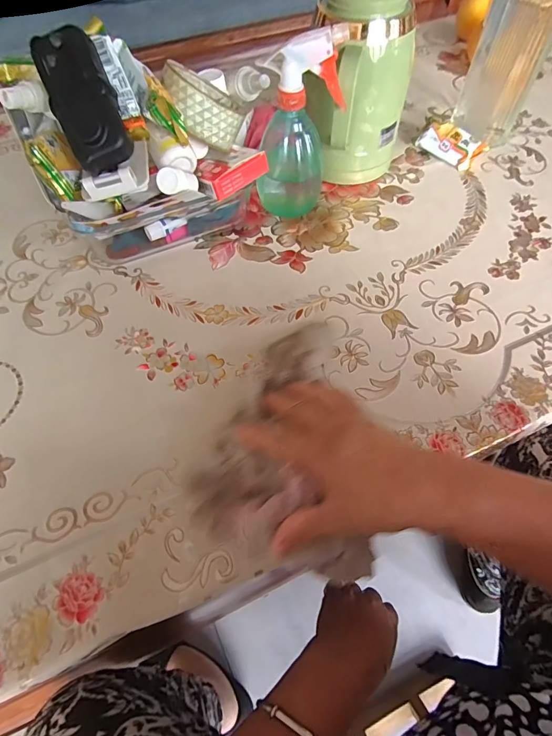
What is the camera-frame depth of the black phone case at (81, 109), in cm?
32.7
